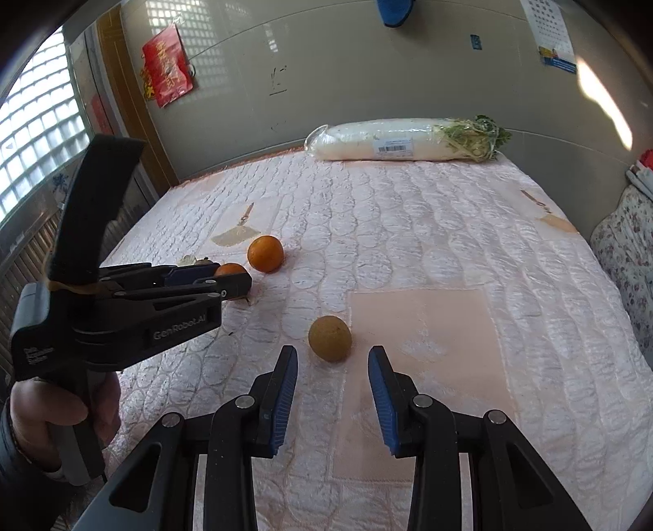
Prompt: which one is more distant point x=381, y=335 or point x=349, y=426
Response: point x=381, y=335

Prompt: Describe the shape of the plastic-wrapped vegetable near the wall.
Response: Long and roughly cylindrical, with leafy greens at one end

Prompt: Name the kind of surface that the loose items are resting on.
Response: A white quilted cloth with pale peach patches

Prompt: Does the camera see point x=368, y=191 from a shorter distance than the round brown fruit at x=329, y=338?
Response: no

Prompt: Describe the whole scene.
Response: A quilted white cloth with peach patches covers a surface beside a tiled wall, and orange and brown round fruits lie on it along with a long white vegetable wrapped in plastic. Black gripper jaws with blue inner pads reach in from the bottom, while a hand on the left holds another black gripper device. A red packet hangs on the wall, and light comes through a window on the left.

